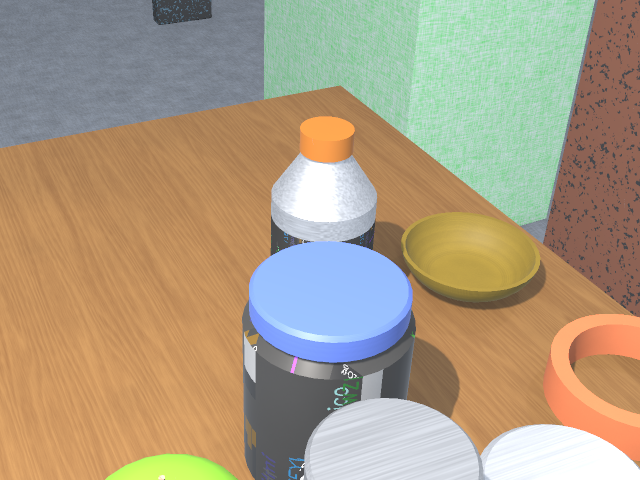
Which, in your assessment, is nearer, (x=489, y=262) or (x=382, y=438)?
(x=382, y=438)

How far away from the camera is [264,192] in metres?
0.67

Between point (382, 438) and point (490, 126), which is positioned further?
point (490, 126)

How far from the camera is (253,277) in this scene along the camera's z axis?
0.39 meters

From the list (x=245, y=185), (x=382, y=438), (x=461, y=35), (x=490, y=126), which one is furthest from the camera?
(x=490, y=126)

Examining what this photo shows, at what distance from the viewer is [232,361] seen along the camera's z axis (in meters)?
0.51

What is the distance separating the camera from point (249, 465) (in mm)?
428

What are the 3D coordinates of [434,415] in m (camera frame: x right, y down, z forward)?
(0.046, 0.071, 0.342)

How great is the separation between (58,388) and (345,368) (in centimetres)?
20.0

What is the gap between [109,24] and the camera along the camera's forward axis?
11.025 ft

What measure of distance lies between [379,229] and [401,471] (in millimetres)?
328

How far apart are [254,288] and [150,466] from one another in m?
0.09

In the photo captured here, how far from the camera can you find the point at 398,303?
37.6 cm

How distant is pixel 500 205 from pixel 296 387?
1.86 metres

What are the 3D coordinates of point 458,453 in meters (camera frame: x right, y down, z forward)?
(0.053, 0.082, 0.326)

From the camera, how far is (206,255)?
595 millimetres

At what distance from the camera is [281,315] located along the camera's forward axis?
1.201 feet
